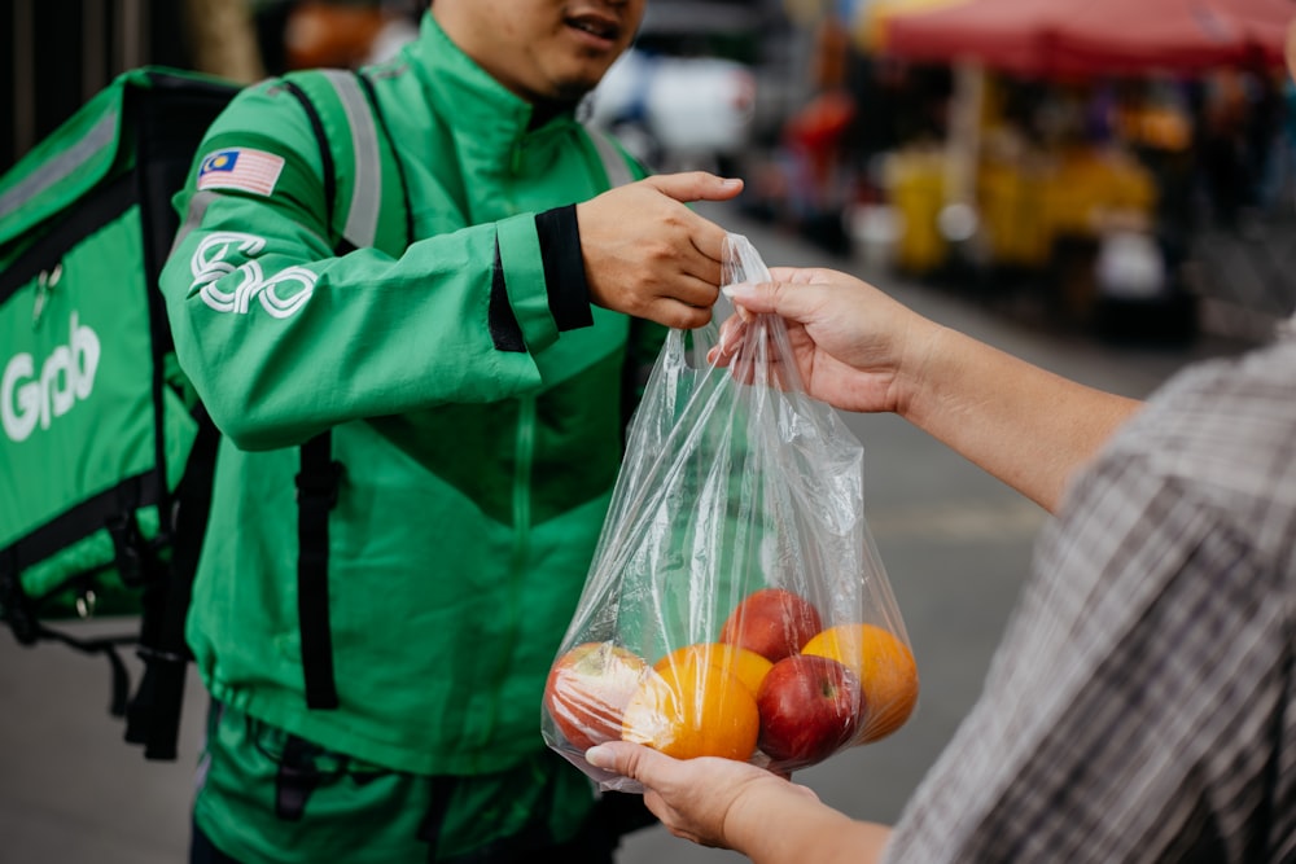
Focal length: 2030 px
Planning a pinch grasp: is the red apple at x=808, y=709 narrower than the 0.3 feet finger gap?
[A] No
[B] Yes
[B]

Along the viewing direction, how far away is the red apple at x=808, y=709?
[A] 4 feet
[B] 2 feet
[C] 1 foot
[A]

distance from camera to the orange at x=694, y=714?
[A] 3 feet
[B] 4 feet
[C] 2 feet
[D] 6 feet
[B]

